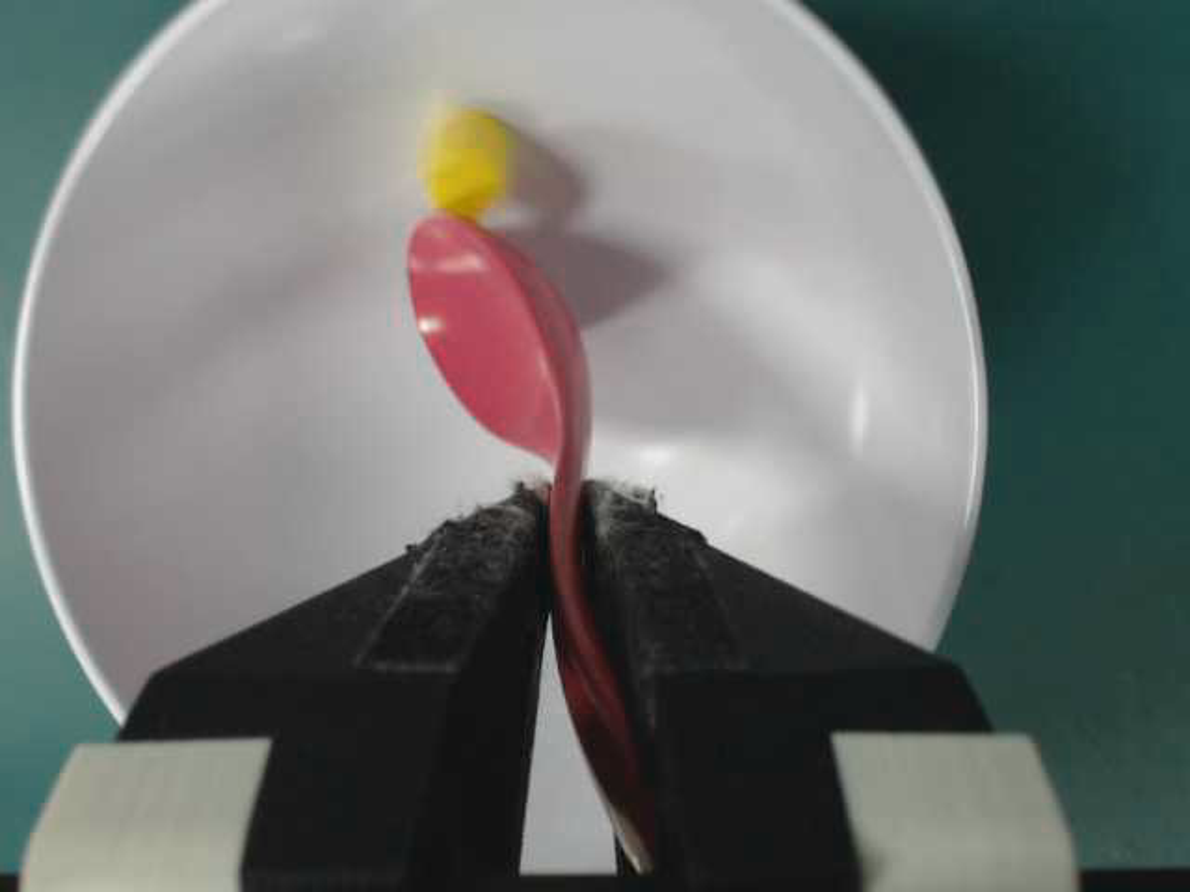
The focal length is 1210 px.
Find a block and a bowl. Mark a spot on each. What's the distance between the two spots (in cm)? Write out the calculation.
Block: at (467, 162), depth ≈ 22.0 cm
Bowl: at (781, 279), depth ≈ 21.1 cm
Offset in the image plane ≈ 6.0 cm
Depth offset = 22.0 − 21.1 = 0.9 cm
Distance = √(offset in the image plane² + depth offset²) = √(6.0² + 0.9²) = 6.1 cm
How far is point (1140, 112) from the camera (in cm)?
22.0
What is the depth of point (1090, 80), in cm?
22.2
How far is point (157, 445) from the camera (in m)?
0.217
